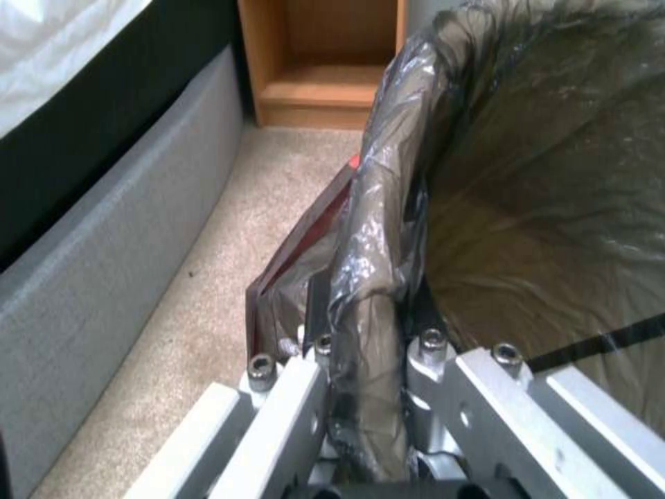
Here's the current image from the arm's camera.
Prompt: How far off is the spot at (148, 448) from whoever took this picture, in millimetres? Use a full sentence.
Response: The distance between the lens and the spot at (148, 448) is 470 millimetres.

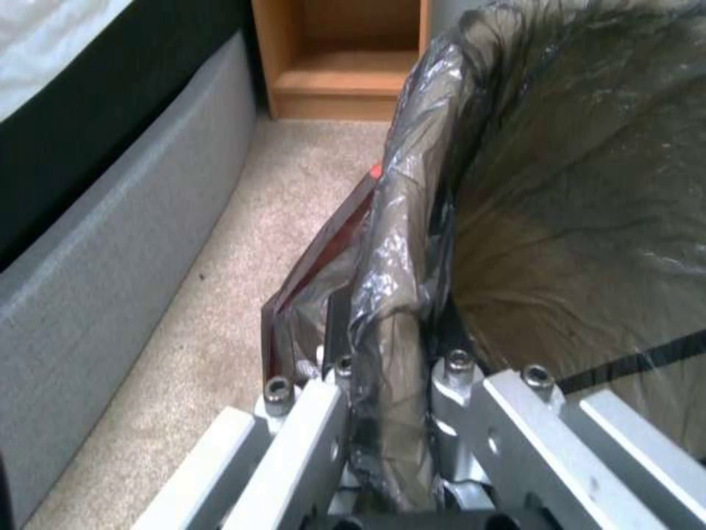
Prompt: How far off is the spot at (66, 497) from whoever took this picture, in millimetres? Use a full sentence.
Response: The distance between the lens and the spot at (66, 497) is 449 millimetres.

